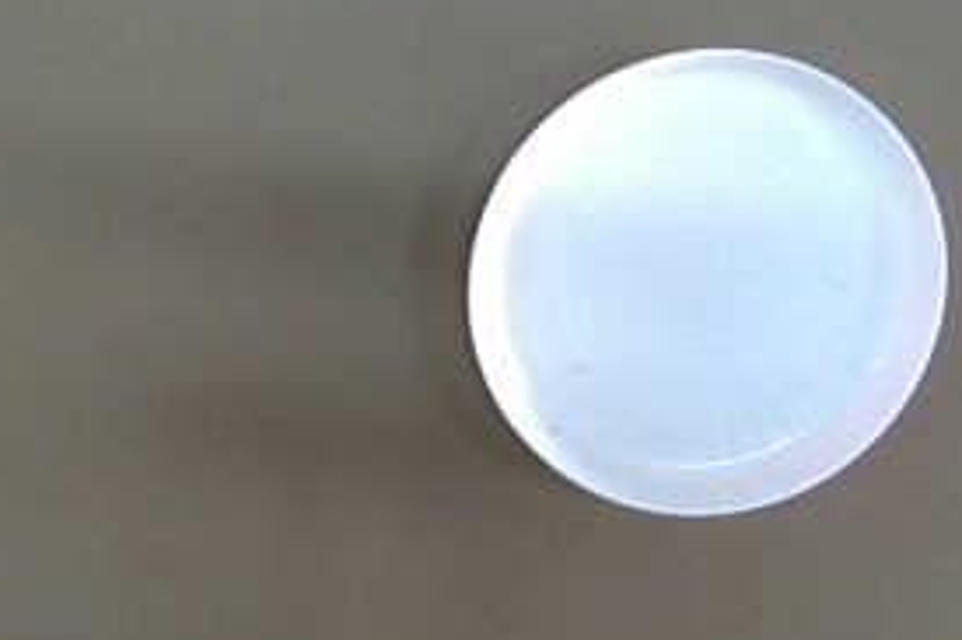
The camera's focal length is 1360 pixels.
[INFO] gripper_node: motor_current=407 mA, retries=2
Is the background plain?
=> Yes, it's plain.
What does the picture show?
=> A round white dish, seen from above, sits on a plain brownish-grey surface with soft shadows to its left.
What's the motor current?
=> 407 mA
Could you tell me the width of the white plate at (708,278) in centimeters?
=> Maybe 18.8 centimeters.
